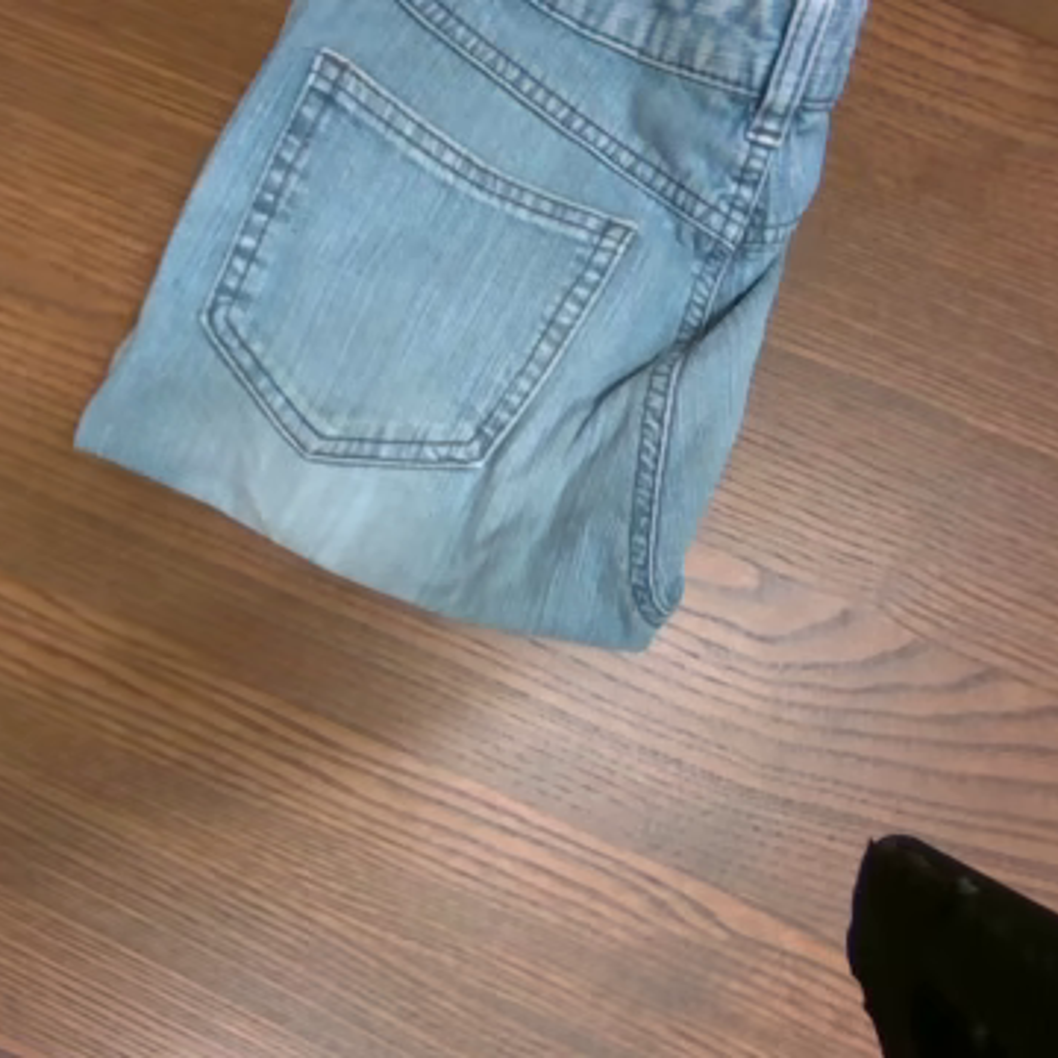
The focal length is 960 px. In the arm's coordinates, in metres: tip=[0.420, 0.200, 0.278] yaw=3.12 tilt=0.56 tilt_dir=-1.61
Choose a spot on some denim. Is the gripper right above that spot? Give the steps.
Denim: at (433, 368)
Going straight down, the gripper lands at: (393, 689)
Offset right in the picture ≈ 0.012 m
Offset up in the picture ≈ 0.116 m
Picture right, in the arm's axes = (cos(yaw), sin(yaw)) = (cos(3.12), sin(3.12)) = (-1.000, 0.022)
Picture up, in the arm's axes = (-sin(yaw), cos(yaw)) = (-0.022, -1.000)
Move = offset right × picture right + offset up × picture up = 0.012 × (-1.000, 0.022) + 0.116 × (-0.022, -1.000) = (-0.015, -0.116) m
Target = tip + move = (0.420, 0.200) + (-0.015, -0.116) = (0.405, 0.084) m
Length of the move = √((-0.015)² + (-0.116)²) = 0.117 m
Lined up (within 0.02 m)? 0.117 ≥ 0.02, so no
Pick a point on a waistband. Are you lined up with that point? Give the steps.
Waistband: at (718, 42)
Going straight down, the gripper lands at: (393, 689)
Offset right in the picture ≈ 0.110 m
Offset up in the picture ≈ 0.228 m
Picture right, in the arm's axes = (cos(yaw), sin(yaw)) = (cos(3.12), sin(3.12)) = (-1.000, 0.022)
Picture up, in the arm's axes = (-sin(yaw), cos(yaw)) = (-0.022, -1.000)
Move = offset right × picture right + offset up × picture up = 0.110 × (-1.000, 0.022) + 0.228 × (-0.022, -1.000) = (-0.115, -0.226) m
Target = tip + move = (0.420, 0.200) + (-0.115, -0.226) = (0.305, -0.026) m
Length of the move = √((-0.115)² + (-0.226)²) = 0.254 m
Lined up (within 0.02 m)? 0.254 ≥ 0.02, so no
